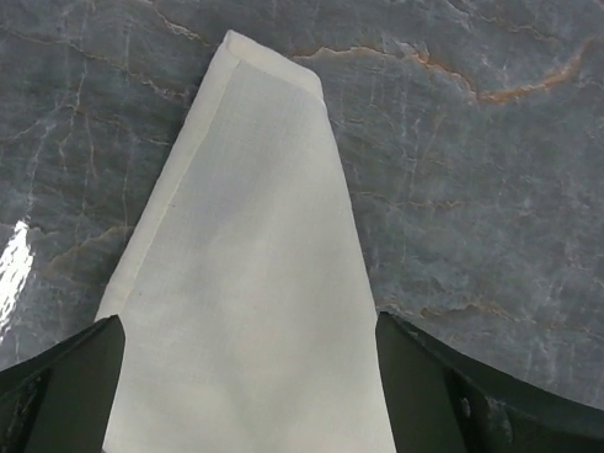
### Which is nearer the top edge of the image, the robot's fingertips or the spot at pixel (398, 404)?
the robot's fingertips

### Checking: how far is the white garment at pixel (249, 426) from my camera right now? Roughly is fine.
around 10 inches

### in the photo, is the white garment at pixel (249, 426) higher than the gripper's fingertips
no

